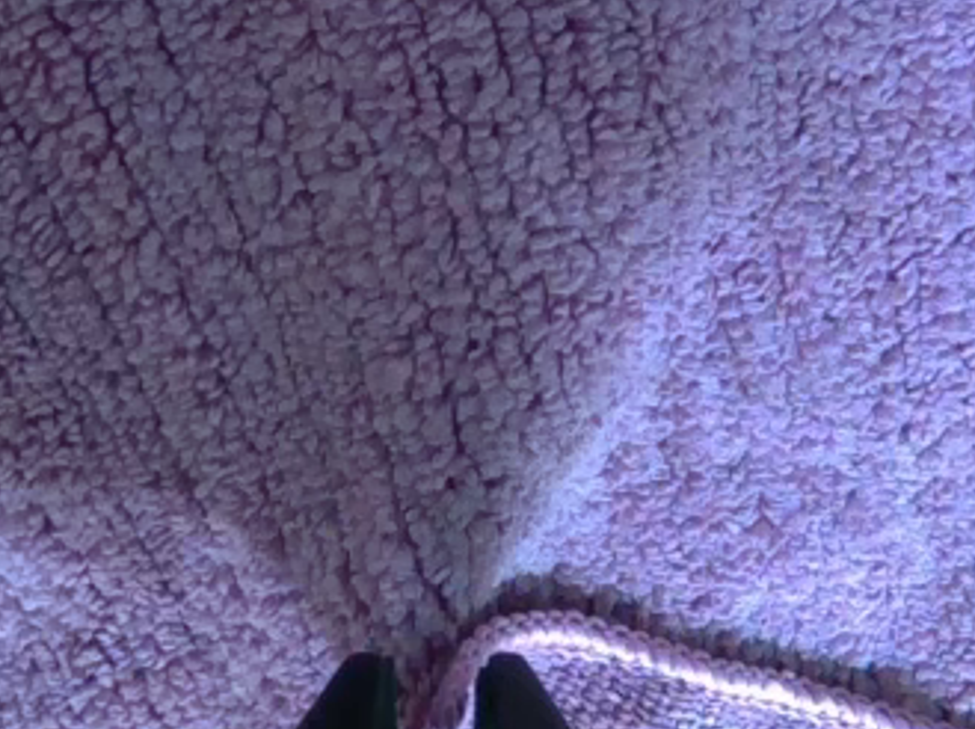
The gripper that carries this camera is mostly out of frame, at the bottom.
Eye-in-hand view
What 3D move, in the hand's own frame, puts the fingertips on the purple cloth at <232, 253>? Left by 1.7 cm, up by 4.2 cm and forward by 1.3 cm.
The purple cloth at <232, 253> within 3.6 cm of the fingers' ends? No.
